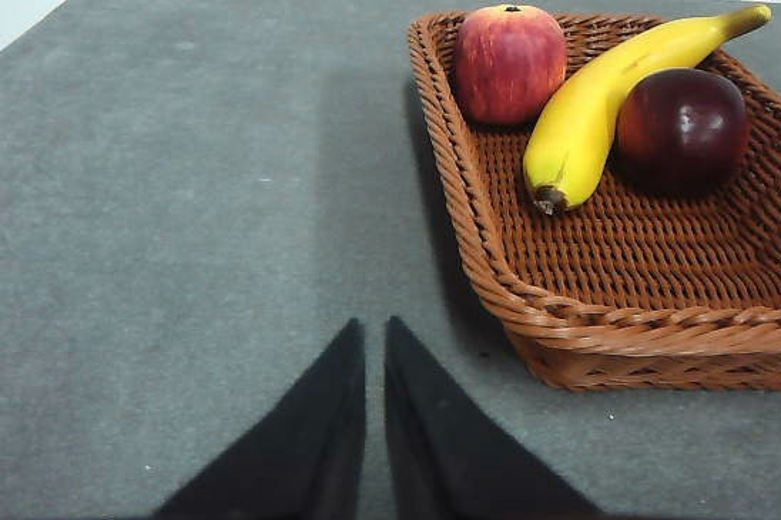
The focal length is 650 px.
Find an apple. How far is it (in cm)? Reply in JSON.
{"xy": [512, 46], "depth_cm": 37.1}
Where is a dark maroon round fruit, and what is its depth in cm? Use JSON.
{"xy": [683, 127], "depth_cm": 32.4}
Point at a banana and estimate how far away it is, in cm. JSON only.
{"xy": [572, 137], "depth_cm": 33.0}
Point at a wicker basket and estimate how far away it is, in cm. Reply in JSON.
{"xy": [636, 288], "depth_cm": 29.5}
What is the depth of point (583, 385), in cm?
24.6
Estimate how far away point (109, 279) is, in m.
0.291
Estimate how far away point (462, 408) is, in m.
0.088
